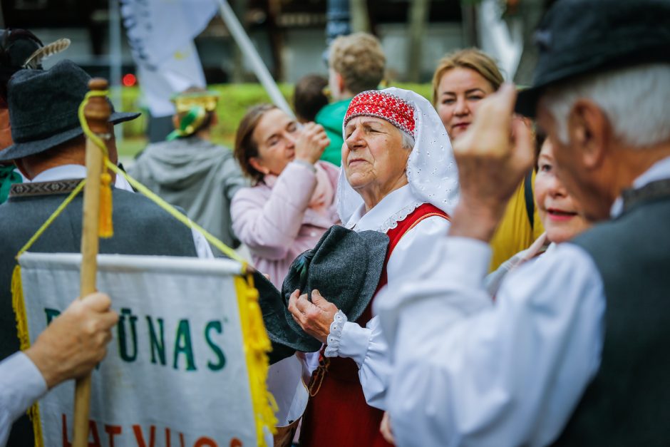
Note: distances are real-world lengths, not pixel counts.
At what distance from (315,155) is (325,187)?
0.37m

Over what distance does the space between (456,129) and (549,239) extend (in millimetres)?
1538

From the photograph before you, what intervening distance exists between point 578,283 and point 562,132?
322 millimetres

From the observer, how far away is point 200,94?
5.62 m

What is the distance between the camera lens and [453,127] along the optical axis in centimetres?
381

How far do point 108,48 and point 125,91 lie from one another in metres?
7.99

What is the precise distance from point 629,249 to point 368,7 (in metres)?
25.2

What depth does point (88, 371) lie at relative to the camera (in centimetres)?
178

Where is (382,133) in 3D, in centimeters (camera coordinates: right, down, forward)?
(18, -35, 272)

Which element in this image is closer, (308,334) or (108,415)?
(108,415)

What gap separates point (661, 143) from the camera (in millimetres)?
1310

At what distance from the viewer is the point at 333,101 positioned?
177 inches

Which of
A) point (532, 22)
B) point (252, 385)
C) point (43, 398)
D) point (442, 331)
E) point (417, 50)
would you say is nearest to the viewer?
point (442, 331)

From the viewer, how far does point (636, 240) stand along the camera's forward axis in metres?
1.24

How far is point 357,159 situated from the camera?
2723 mm

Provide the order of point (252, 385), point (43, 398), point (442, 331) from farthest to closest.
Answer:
point (43, 398) > point (252, 385) > point (442, 331)

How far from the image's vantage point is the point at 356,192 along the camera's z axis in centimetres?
300

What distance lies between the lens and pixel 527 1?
10.8m

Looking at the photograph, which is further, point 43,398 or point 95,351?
point 43,398

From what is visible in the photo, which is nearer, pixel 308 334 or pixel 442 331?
pixel 442 331

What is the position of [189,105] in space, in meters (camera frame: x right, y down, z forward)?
(-1.11, -0.90, 5.41)

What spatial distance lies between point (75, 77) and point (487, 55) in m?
2.57

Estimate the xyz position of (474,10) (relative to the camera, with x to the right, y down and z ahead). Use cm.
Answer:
(339, -519, 1717)
